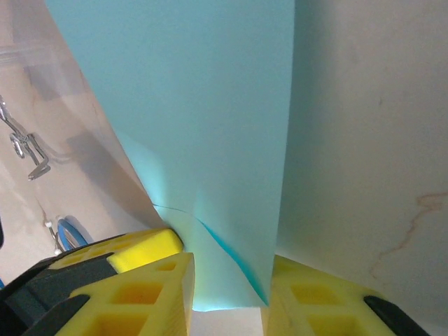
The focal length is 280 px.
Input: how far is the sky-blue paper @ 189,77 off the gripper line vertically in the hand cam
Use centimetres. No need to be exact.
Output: up by 6 centimetres
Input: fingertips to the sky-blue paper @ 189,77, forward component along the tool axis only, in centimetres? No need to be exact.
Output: roughly 2 centimetres
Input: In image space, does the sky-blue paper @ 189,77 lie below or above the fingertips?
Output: above
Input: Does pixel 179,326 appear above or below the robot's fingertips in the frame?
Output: below
